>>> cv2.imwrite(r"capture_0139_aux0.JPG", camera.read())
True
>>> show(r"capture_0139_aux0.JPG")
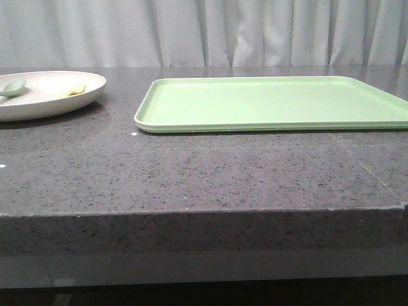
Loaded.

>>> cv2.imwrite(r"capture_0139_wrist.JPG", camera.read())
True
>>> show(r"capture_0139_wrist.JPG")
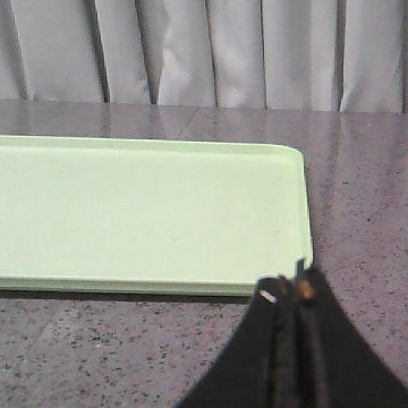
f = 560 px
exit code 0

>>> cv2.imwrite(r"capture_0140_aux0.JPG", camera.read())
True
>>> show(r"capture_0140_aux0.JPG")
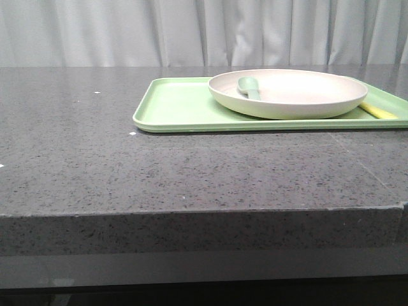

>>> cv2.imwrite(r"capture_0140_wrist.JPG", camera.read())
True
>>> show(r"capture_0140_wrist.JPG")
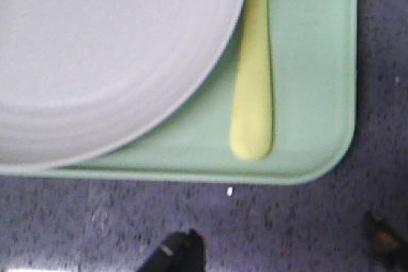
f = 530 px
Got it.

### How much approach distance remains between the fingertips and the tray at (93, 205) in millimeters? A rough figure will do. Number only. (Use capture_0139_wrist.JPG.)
291

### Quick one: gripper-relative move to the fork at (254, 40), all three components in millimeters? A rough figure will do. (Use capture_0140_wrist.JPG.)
13 left, 14 up and 181 forward

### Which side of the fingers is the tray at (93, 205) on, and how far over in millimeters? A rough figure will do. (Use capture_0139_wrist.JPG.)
149 left

